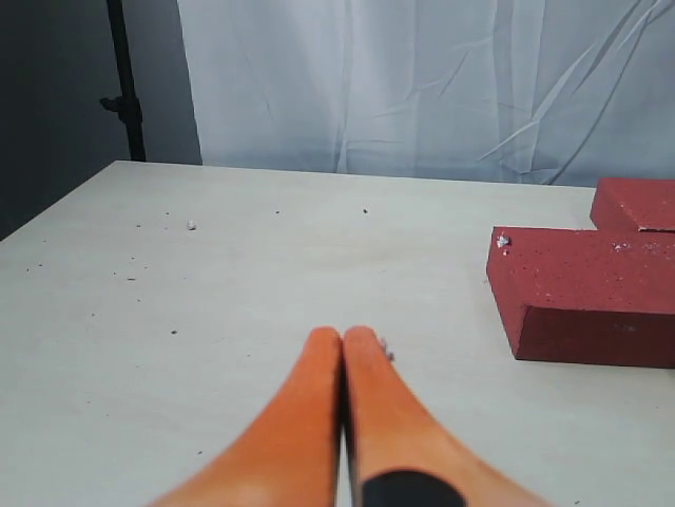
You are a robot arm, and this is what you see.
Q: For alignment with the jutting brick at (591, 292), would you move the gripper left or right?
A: right
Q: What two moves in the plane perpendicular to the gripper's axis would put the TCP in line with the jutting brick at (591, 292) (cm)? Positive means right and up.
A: [18.7, -10.7]
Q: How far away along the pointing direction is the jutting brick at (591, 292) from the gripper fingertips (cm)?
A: 24.5
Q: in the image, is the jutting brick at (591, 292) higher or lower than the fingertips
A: higher
